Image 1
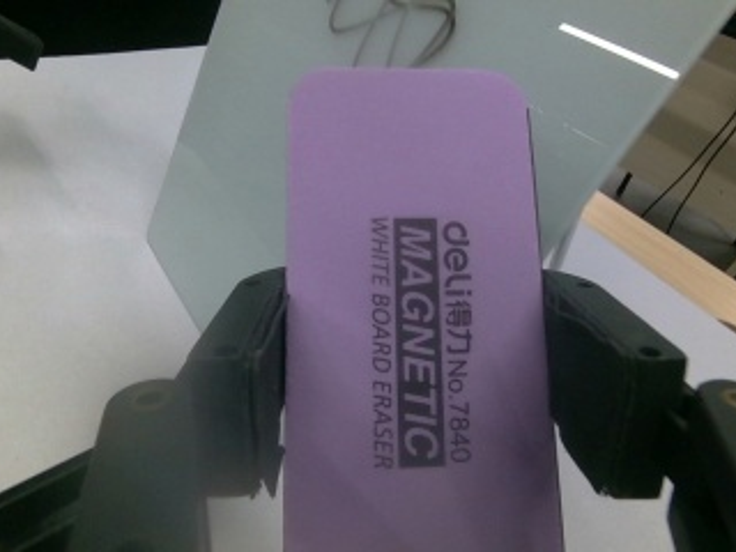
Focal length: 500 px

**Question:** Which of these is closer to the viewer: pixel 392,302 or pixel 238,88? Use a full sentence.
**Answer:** In the depth comparison of pixel 392,302 and pixel 238,88, the closer one is pixel 392,302.

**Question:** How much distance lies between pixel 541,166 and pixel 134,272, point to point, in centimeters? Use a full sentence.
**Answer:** The direct distance between pixel 541,166 and pixel 134,272 works out to 24.3 cm.

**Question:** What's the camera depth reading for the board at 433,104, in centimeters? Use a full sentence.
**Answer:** The board at 433,104 has a depth from the camera of 9.7 cm.

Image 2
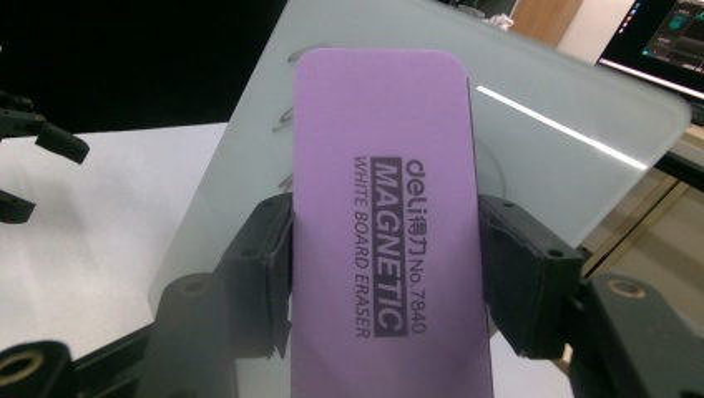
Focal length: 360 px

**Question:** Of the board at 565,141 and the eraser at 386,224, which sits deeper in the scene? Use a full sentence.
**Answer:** Checking the board at 565,141 against the eraser at 386,224, the farther from the camera turns out to be the board.

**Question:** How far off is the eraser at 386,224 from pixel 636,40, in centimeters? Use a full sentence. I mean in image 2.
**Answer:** Measured in 3D, the distance from pixel 636,40 to the eraser at 386,224 is 187.7 cm.

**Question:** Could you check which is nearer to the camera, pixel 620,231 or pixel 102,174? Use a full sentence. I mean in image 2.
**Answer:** Measured from the camera, the closer of pixel 620,231 and pixel 102,174 is pixel 102,174.

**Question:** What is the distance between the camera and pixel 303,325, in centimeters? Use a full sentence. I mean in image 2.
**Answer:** Pixel 303,325 sits 8.9 cm from the camera.

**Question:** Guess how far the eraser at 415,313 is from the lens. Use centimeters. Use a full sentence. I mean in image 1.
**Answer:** Seen from the camera, the eraser at 415,313 lies at a depth of 9.1 cm.

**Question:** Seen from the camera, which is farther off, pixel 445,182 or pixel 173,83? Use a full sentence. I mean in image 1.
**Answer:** Between pixel 445,182 and pixel 173,83, the object deeper in the scene is pixel 173,83.

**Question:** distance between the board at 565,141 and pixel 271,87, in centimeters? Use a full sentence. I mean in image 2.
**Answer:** From the board at 565,141 to pixel 271,87 it is 17.1 cm.

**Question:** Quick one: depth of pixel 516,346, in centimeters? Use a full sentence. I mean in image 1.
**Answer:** The camera depth at pixel 516,346 is 9.0 cm.

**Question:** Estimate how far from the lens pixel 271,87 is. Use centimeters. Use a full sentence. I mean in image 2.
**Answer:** In camera coordinates, pixel 271,87 has a depth of 23.0 cm.

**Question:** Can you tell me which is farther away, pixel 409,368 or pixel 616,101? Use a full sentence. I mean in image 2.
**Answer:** As for pixel 409,368 and pixel 616,101, the farther away is pixel 616,101.

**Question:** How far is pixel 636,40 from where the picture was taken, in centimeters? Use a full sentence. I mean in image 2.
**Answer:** The z-distance from the camera to pixel 636,40 is 143.5 cm.

